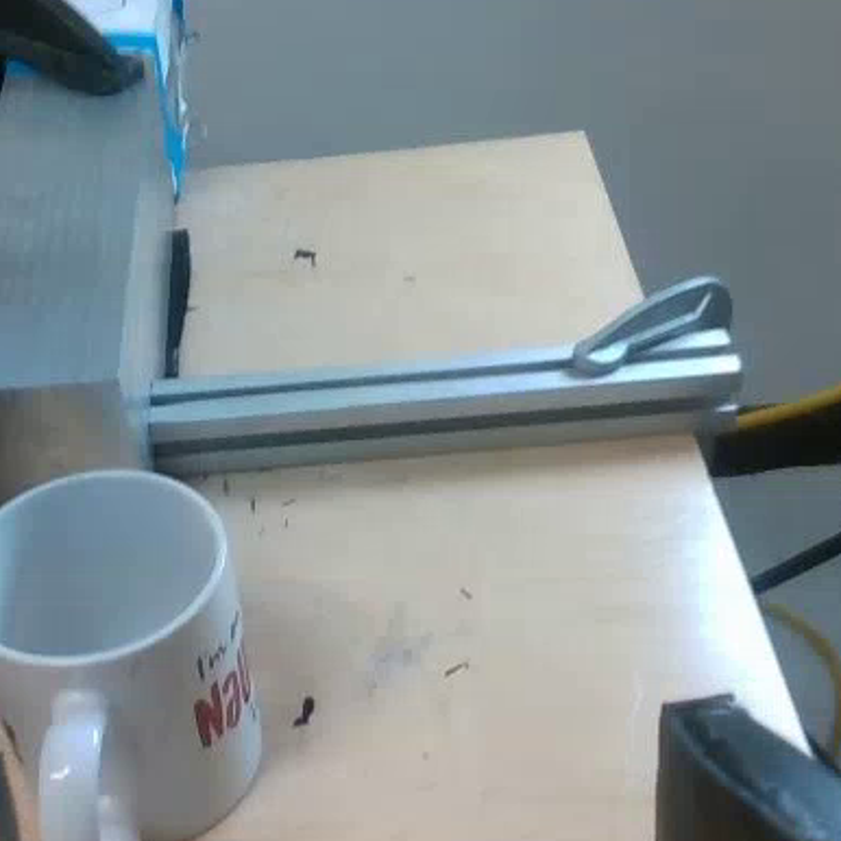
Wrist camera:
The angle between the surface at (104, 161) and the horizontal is 1 degree.
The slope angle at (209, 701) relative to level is 89 degrees.
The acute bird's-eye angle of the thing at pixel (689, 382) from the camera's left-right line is 6 degrees.
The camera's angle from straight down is 52 degrees.
